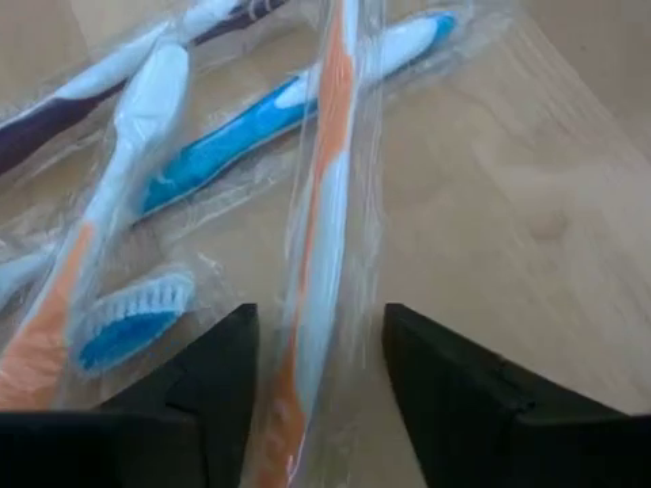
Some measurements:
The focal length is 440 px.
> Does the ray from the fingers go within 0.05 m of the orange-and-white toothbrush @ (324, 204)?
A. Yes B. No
A.
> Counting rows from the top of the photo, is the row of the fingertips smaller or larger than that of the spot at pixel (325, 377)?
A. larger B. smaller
B.
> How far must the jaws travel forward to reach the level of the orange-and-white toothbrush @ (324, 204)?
6 mm
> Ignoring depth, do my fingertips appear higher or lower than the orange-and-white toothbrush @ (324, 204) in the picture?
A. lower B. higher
A.
